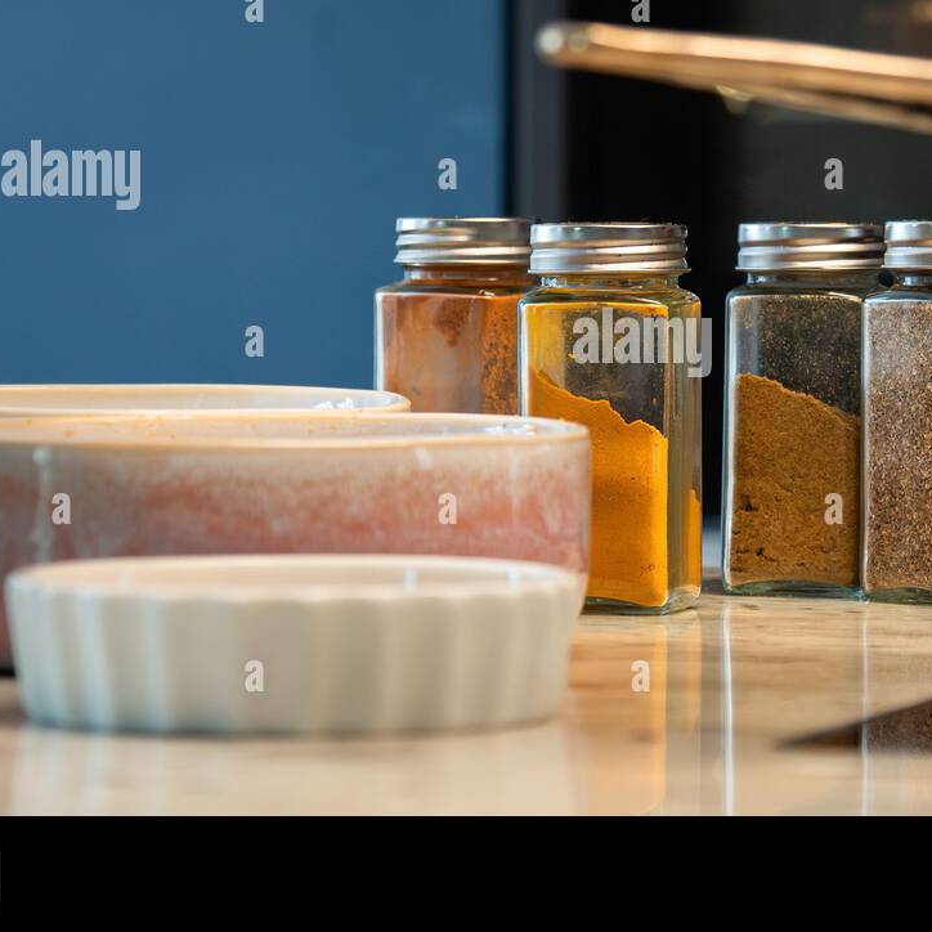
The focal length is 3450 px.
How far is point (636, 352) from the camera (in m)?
0.942
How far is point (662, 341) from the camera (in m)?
0.943
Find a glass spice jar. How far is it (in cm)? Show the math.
Position in the image: (624, 397)
Edges: (594, 223), (658, 612)
Size in pixels = sqrt((658 - 594)^2 + (612 - 223)^2) = 394 px
Physical size: about 10.8 cm
Depth = focal length * physical size / size in pixels = 3450 * 10.8 / 394 = 94.6 cm
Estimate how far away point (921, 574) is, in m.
0.955
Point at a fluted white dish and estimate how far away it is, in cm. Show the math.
Position in the image: (291, 640)
Edges: (16, 645), (568, 640)
Size in pixels = sqrt((568 - 16)^2 + (645 - 640)^2) = 552 px
Physical size: about 11.6 cm
Depth = focal length * physical size / size in pixels = 3450 * 11.6 / 552 = 72.5 cm
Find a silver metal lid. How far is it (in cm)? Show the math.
Position in the image: (609, 249)
Edges: (532, 249), (686, 249)
Size in pixels = 686 - 532 = 154 px
Physical size: about 4.2 cm
Depth = focal length * physical size / size in pixels = 3450 * 4.2 / 154 = 94.1 cm
